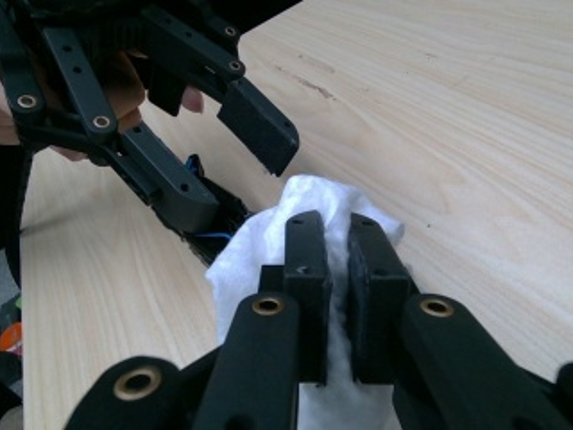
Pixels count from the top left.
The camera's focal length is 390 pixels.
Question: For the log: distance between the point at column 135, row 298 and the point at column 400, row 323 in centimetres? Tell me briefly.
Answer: My estimate is 19.5 cm.

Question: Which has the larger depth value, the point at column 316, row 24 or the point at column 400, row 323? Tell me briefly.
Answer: Probably the point at column 316, row 24.

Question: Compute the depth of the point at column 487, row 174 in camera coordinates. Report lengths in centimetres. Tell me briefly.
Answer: 20.8 cm, roughly.

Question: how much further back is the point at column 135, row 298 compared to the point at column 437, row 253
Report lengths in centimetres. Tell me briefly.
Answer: About 4.1 cm.

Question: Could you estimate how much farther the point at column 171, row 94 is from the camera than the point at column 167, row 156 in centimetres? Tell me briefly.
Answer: By about 6.3 cm.

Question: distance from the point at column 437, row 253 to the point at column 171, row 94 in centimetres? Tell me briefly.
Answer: Approximately 15.4 cm.

